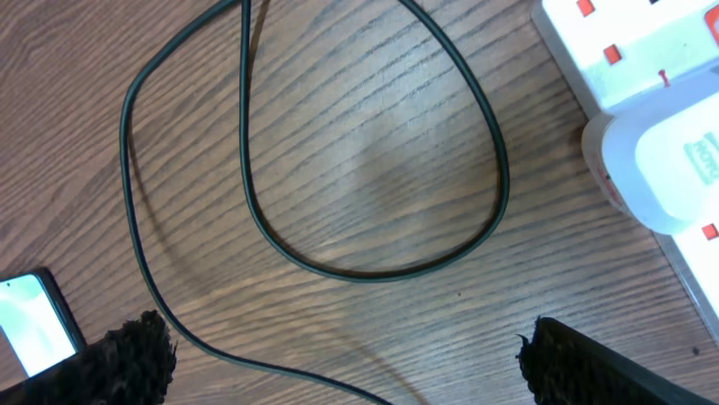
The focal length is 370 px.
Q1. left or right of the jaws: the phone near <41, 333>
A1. left

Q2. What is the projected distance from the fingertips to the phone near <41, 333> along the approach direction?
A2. 15.5 centimeters

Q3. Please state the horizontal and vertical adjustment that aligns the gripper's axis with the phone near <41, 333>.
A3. 26.4 centimeters to the left, 15.5 centimeters down

